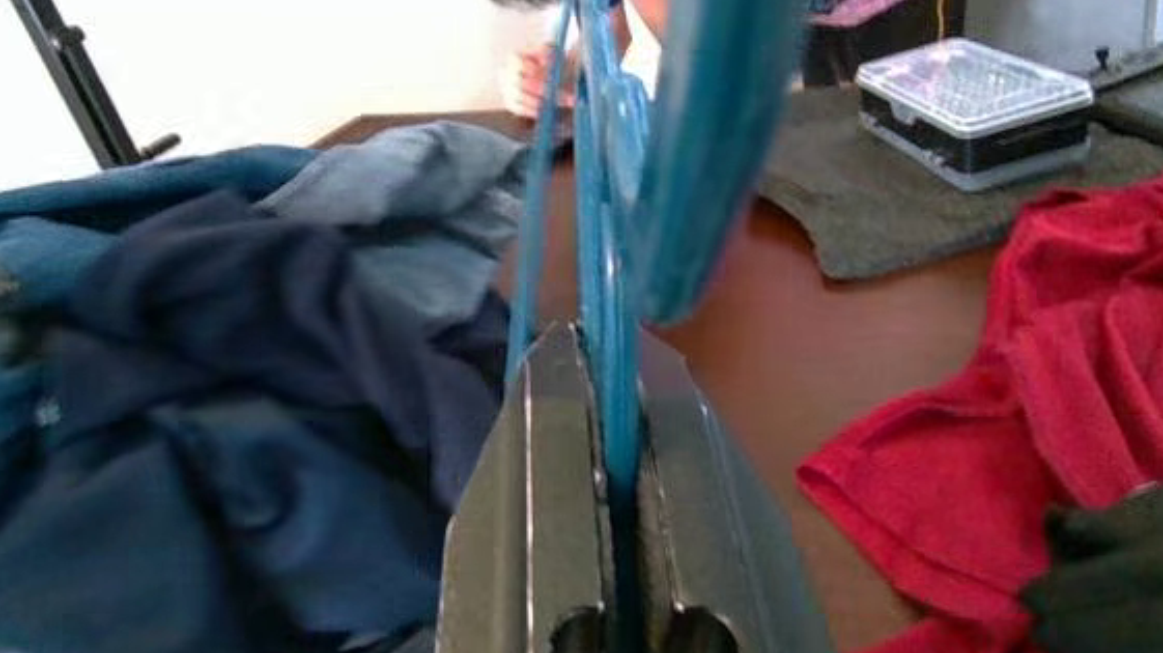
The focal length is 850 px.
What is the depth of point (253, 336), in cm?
26.6
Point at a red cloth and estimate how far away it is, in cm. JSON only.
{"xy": [1068, 409], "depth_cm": 31.4}
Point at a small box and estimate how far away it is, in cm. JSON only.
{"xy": [989, 119], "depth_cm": 50.8}
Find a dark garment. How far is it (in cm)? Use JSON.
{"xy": [1110, 602], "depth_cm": 22.2}
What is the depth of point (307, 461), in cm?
26.0
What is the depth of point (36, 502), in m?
0.241
